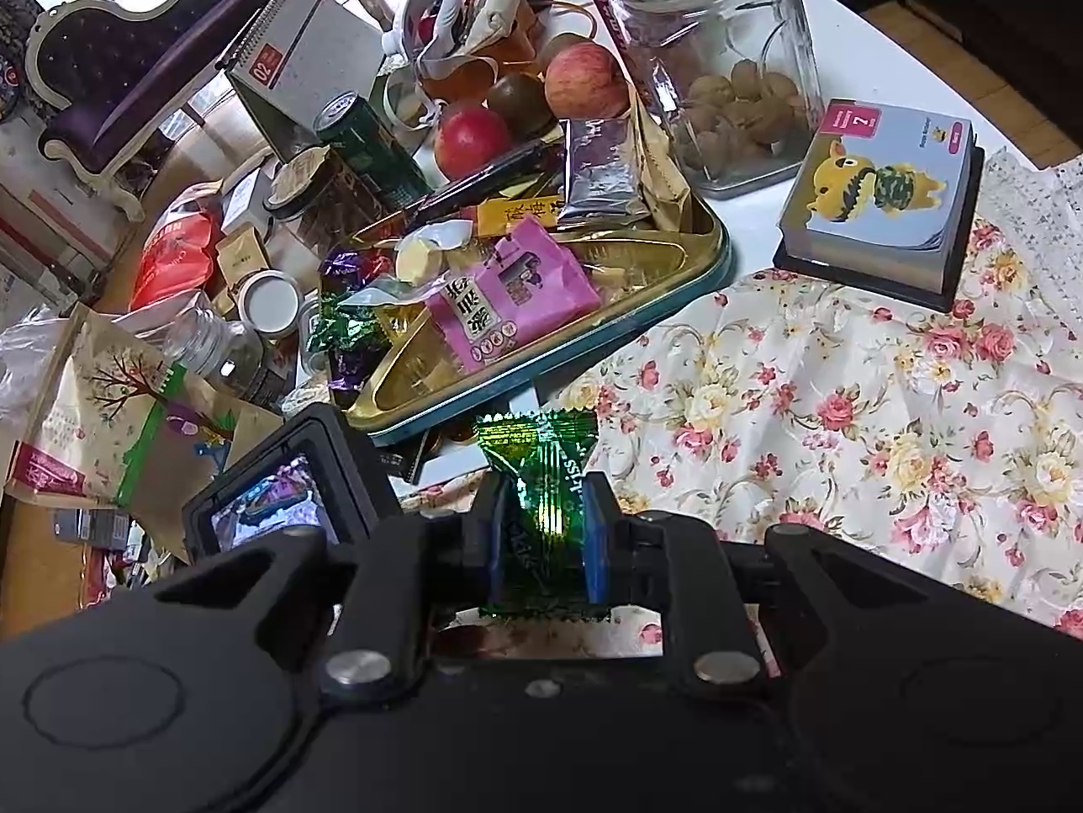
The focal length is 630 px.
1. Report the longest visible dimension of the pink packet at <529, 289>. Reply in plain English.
around 10.1 cm
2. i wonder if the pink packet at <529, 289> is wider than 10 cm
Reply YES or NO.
NO
